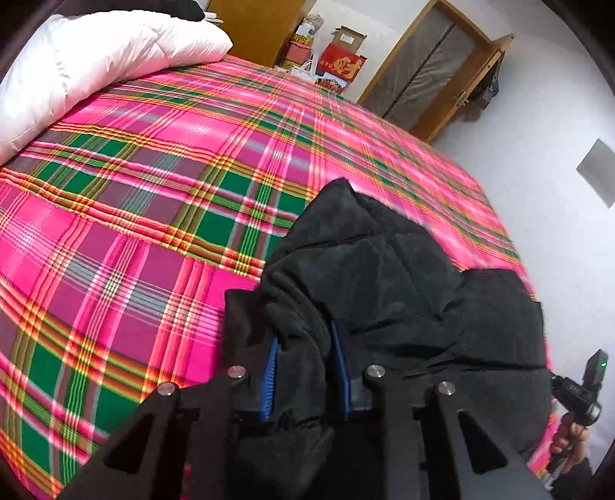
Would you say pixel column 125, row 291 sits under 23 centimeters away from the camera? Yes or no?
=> yes
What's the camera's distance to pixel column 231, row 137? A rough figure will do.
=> 32 centimeters
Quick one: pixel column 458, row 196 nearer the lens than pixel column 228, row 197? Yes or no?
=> no
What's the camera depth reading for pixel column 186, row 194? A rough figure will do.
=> 23 centimeters
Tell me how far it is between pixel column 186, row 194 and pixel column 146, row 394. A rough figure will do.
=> 20 centimeters
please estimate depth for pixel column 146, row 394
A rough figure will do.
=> 12 centimeters
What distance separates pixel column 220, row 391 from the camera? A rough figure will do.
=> 6 centimeters
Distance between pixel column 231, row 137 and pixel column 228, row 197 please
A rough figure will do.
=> 14 centimeters
